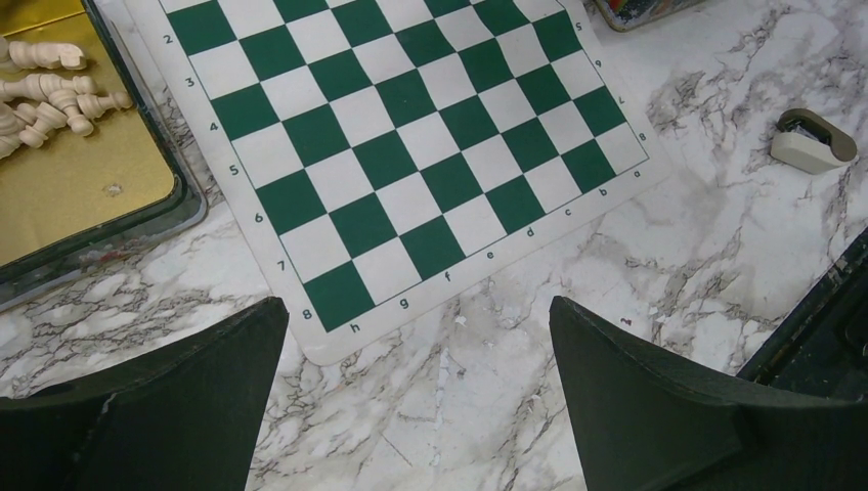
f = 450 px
How far do I need to slide sideways to line up with the gold tray at [77, 183]? Answer: Should be 22.5 centimeters to the left.
how much further does the gripper need to advance to be level with the gold tray at [77, 183] Answer: 13.6 centimeters along the approach axis.
Is the board at [423, 132] still farther away than 50 centimeters along the line the tool tip is pointing? True or false? Answer: false
